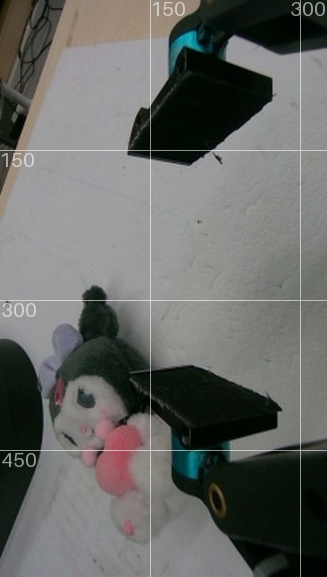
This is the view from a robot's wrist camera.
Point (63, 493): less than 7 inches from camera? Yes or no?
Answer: No
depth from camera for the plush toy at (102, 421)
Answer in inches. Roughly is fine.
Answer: About 6 inches
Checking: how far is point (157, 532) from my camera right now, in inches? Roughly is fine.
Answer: About 5 inches
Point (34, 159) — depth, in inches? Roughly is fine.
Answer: About 12 inches
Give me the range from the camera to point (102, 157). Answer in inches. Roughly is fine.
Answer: About 10 inches
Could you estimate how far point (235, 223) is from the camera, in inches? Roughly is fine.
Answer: About 7 inches
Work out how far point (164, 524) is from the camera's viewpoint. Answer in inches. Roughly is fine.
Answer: About 5 inches
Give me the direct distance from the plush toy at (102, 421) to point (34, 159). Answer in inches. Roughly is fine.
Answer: About 11 inches
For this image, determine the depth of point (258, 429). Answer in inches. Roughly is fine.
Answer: About 3 inches
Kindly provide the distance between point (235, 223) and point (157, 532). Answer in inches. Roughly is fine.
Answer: About 6 inches
